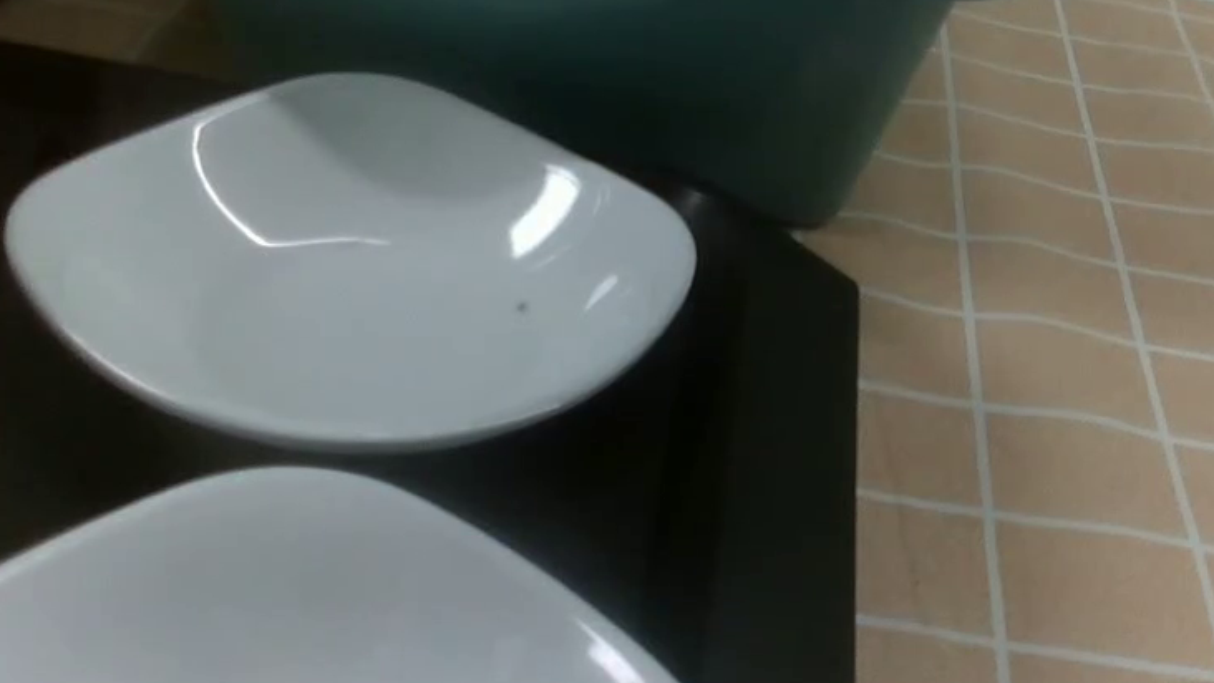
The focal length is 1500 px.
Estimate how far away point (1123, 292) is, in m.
0.437
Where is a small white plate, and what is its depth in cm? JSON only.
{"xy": [345, 271], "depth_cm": 35.7}
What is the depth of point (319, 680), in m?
0.255
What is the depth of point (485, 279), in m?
0.365
